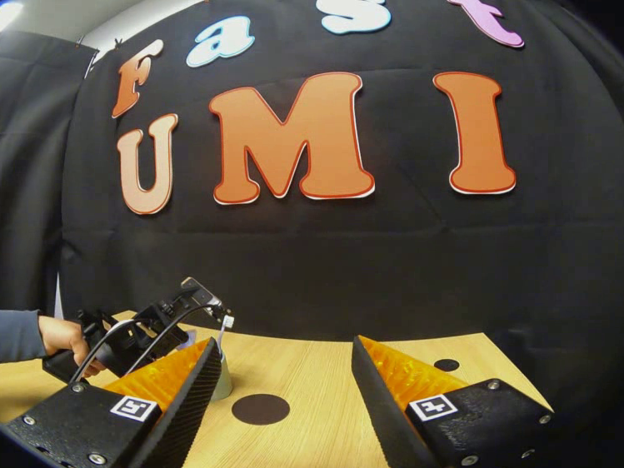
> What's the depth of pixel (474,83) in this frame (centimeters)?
38.6
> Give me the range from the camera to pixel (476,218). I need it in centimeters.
43.9
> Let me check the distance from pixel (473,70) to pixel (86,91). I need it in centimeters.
135.2
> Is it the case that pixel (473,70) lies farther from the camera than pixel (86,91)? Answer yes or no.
No
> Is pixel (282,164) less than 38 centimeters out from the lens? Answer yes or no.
No
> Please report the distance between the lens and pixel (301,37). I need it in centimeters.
46.9
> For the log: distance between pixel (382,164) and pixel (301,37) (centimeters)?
40.7
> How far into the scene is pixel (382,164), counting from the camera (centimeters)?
46.9
